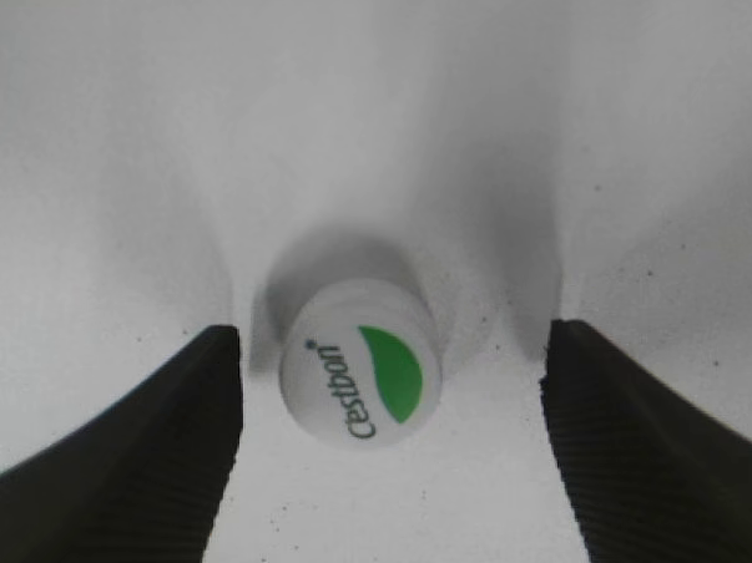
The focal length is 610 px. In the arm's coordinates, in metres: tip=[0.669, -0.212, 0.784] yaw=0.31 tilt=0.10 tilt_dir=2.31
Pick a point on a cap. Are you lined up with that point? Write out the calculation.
Cap: at (361, 375)
Going straight down, the gripper lands at: (396, 369)
Offset right in the picture ≈ -0.007 m
Offset up in the picture ≈ 0.005 m
Picture right, in the arm's axes = (cos(yaw), sin(yaw)) = (cos(0.31), sin(0.31)) = (0.952, 0.305)
Picture up, in the arm's axes = (-sin(yaw), cos(yaw)) = (-0.305, 0.952)
Move = offset right × picture right + offset up × picture up = -0.007 × (0.952, 0.305) + 0.005 × (-0.305, 0.952) = (-0.008, 0.003) m
New position = tip + move = (0.669, -0.212) + (-0.008, 0.003) = (0.661, -0.209) m
Length of the move = √((-0.008)² + 0.003²) = 0.009 m
Lined up (within 0.02 m)? 0.009 < 0.02, so yes
